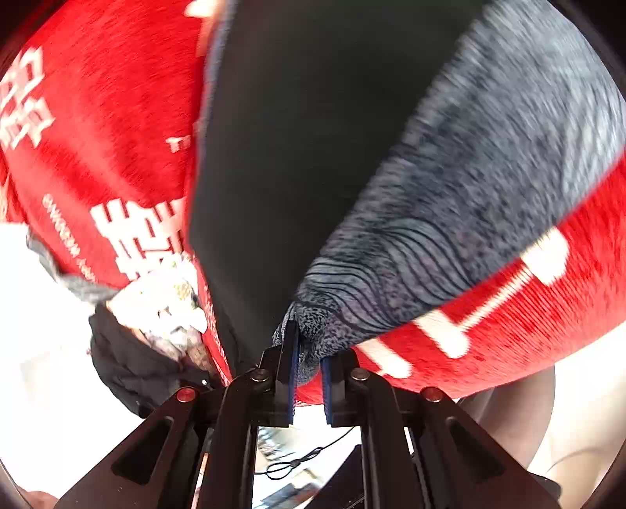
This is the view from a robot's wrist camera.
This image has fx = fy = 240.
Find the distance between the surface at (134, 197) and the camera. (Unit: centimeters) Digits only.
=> 40.7
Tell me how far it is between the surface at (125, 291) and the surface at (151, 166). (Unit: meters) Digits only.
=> 0.488
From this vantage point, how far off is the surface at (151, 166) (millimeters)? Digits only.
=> 361
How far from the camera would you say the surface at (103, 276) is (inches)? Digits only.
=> 22.9
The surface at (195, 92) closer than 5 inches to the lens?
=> no
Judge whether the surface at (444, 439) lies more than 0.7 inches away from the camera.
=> yes
